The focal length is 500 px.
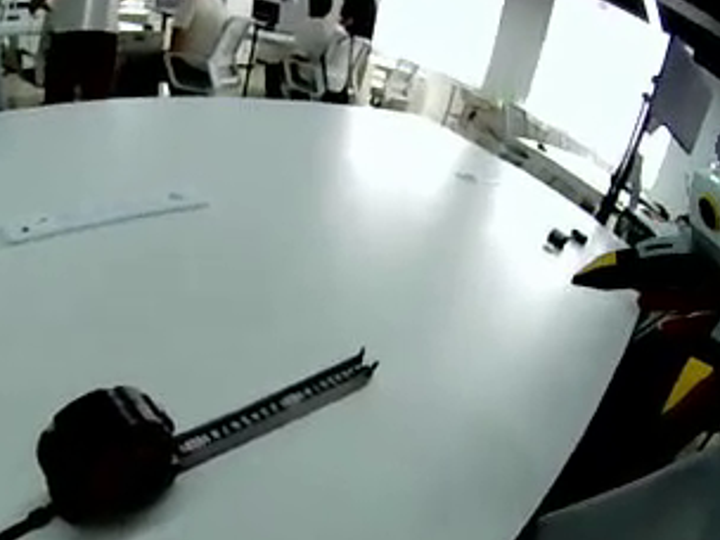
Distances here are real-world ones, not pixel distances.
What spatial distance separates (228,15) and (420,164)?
9.342 ft

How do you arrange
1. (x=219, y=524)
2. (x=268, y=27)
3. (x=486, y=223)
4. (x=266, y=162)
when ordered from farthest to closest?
(x=268, y=27)
(x=486, y=223)
(x=266, y=162)
(x=219, y=524)

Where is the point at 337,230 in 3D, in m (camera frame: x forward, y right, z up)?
(0.755, -0.032, 0.058)

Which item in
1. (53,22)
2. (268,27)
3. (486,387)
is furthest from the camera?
(268,27)

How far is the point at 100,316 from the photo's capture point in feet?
1.388

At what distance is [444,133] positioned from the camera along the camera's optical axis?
1.888 m

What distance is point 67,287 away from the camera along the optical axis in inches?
17.36

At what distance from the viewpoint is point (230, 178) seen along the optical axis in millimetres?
805

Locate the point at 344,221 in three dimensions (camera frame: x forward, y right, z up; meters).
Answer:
(0.795, -0.022, 0.076)

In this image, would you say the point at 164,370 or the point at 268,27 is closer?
the point at 164,370

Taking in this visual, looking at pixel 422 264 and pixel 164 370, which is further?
pixel 422 264

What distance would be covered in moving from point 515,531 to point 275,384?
0.832 ft

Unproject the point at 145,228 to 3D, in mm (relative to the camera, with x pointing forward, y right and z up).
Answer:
(585, -261, 57)

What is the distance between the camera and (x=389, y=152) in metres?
1.307

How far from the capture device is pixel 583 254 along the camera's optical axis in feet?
4.028

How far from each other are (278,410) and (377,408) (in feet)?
0.342

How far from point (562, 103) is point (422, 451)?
5.446 metres

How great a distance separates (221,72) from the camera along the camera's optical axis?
3.619 metres

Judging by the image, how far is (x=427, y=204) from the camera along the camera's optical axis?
1.028 m

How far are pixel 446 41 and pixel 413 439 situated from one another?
588.0cm

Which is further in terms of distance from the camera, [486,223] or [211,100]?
[211,100]

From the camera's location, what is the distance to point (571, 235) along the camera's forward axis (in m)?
1.331

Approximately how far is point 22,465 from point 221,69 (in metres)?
3.818
